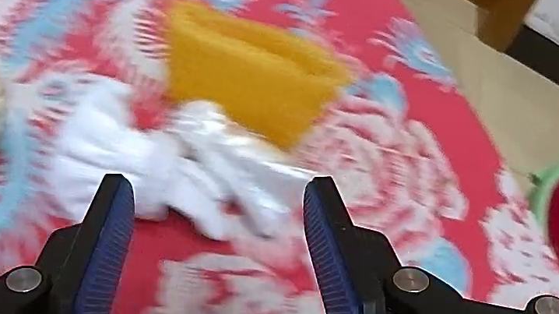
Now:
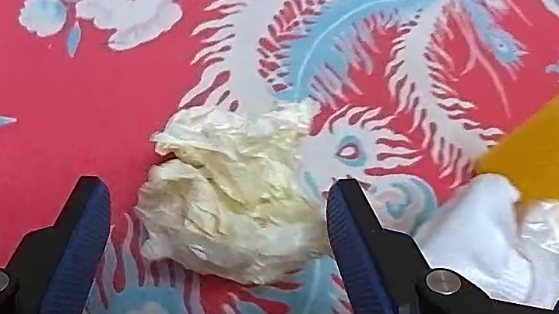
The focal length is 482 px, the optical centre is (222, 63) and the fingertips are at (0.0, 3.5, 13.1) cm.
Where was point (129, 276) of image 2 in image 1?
out of view
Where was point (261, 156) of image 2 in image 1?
out of view
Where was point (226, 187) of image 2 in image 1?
out of view
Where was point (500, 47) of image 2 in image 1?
out of view
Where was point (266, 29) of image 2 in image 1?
[3, 18]
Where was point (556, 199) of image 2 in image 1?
[204, 99]
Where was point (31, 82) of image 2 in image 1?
out of view
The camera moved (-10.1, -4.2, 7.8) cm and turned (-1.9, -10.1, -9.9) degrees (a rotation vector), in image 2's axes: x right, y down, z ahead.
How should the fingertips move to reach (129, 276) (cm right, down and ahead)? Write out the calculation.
Match in image 1: out of view, so can't triangulate
Depth ≈ 14.5 cm
Right of the camera ≈ -3.1 cm
Down from the camera ≈ 7.0 cm
Offset = (right, down, depth) - fingertips = (-3.1, 7.0, 14.5) - (0.0, 3.5, 13.1) = (-3.1, 3.5, 1.4) cm
Is that point where the fingertips would close? no
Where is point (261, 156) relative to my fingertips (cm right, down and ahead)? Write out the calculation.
Match in image 1: out of view, so can't triangulate
Depth ≈ 14.1 cm
Right of the camera = (x - centre x) * depth / focal length = (261 - 222) * 14.1 / 482 = 1.1 cm
Down from the camera = (y - centre y) * depth / focal length = (156 - 63) * 14.1 / 482 = 2.7 cm
Offset = (right, down, depth) - fingertips = (1.1, 2.7, 14.1) - (0.0, 3.5, 13.1) = (1.1, -0.8, 1.0) cm
Is that point where the fingertips would close? maybe
